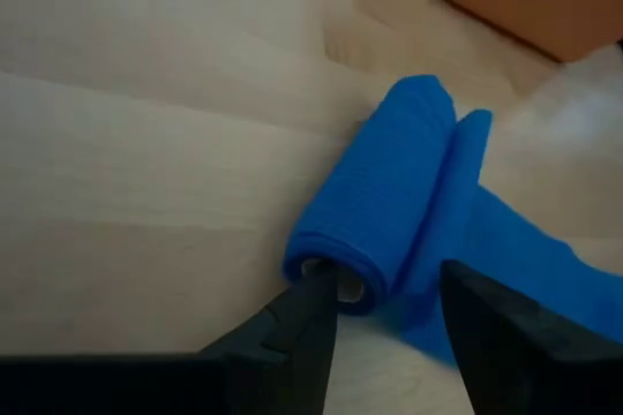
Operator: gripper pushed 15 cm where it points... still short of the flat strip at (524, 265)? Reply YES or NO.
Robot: NO.
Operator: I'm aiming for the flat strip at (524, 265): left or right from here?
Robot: Right.
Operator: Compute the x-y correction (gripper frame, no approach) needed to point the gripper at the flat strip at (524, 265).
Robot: 8.4 cm to the right, 4.3 cm down.
